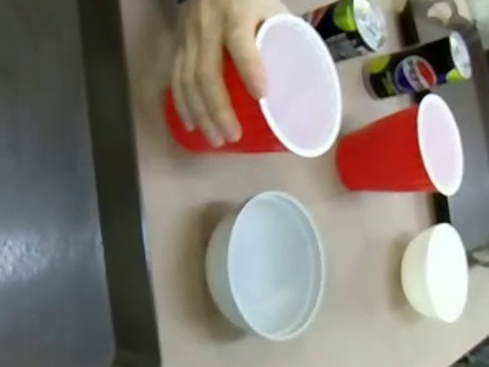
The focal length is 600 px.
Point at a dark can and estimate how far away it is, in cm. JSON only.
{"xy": [435, 63], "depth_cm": 61.7}
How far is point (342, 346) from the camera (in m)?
0.569
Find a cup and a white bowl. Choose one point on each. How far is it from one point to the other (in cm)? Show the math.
Cup: at (408, 151), depth ~ 53.0 cm
White bowl: at (266, 270), depth ~ 48.8 cm
Difference in the image plane ~ 17.1 cm
Depth difference = 53.0 - 48.8 = 4.2 cm
Straight-line distance = sqrt(difference in the image plane**2 + depth difference**2) = sqrt(17.1**2 + 4.2**2) = 17.6 cm
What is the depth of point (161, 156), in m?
0.442
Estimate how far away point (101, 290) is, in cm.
38.7
